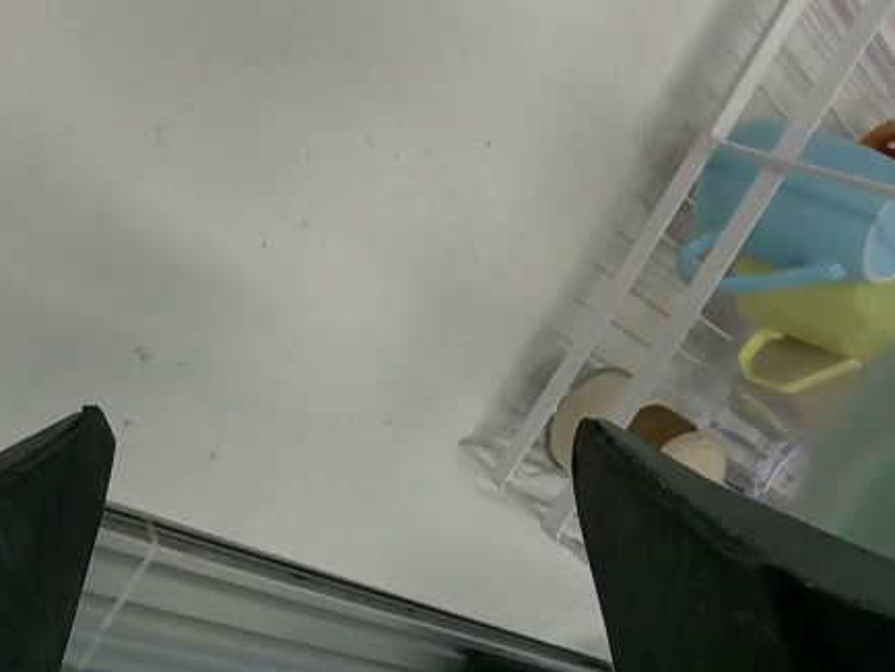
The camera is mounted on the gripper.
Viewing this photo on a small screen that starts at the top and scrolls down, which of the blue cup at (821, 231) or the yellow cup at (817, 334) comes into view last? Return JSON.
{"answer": "the yellow cup"}
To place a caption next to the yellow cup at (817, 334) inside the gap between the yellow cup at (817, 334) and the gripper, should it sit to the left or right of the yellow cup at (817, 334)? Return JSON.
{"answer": "left"}
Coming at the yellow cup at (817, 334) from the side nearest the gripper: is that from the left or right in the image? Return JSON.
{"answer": "left"}
